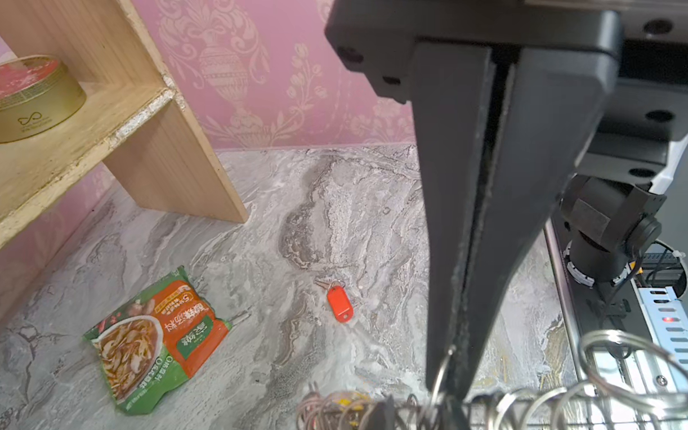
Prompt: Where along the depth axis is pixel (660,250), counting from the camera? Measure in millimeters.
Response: 409

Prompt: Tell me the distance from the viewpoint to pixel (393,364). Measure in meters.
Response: 0.417

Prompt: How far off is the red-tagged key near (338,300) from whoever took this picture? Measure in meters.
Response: 0.484

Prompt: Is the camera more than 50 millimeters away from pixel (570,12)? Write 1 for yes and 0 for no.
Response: 1

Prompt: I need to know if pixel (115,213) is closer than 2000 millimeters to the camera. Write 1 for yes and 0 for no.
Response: 1

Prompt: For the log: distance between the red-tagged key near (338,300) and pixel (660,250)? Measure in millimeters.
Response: 407

